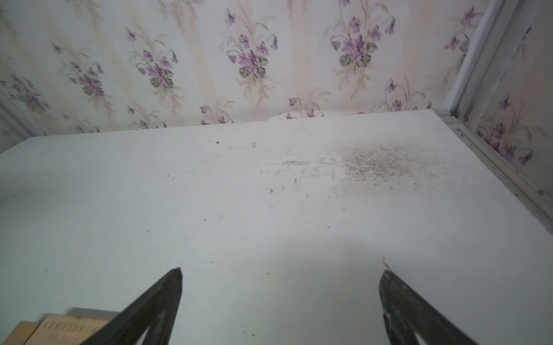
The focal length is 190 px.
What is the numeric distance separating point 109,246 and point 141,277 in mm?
78

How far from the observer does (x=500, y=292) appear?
18.1cm

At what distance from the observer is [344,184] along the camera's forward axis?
0.298 meters

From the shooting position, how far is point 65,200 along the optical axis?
339mm

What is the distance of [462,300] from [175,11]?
0.589 m

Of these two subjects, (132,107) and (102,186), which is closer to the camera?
(102,186)

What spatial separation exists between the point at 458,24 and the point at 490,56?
0.087 m

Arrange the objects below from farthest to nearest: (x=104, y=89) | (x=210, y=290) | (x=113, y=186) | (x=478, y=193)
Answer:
(x=104, y=89) > (x=113, y=186) > (x=478, y=193) > (x=210, y=290)

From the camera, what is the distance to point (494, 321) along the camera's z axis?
0.546ft

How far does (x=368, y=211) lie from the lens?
0.259 metres

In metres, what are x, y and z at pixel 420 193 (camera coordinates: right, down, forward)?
(0.203, 0.027, 0.271)

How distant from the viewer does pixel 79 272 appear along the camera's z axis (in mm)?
235

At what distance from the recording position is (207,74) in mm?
447

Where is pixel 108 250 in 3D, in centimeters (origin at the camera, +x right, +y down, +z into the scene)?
(-22.0, 9.6, 25.4)

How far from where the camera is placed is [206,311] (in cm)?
19.3

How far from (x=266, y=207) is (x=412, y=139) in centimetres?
30.1

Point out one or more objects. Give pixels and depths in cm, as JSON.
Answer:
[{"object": "blocks", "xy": [68, 328], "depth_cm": 18.9}]

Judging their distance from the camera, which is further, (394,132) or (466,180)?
(394,132)
